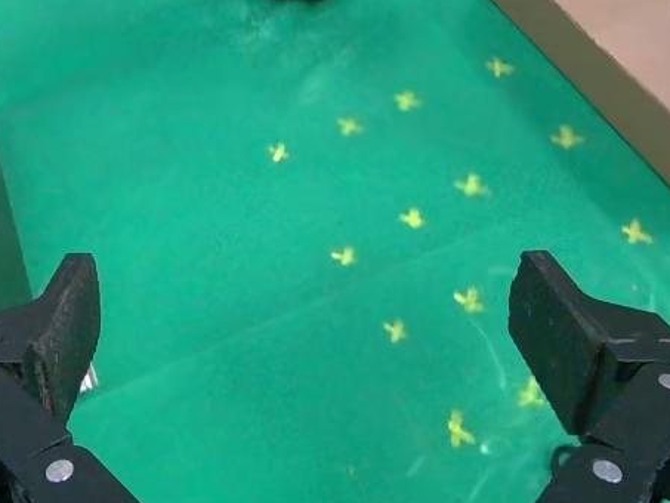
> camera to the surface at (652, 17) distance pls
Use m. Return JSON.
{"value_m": 0.468}
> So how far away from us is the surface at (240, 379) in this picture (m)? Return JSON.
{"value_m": 0.366}
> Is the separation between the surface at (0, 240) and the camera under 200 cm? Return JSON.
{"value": true}
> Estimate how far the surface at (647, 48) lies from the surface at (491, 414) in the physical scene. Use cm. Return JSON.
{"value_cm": 27.8}
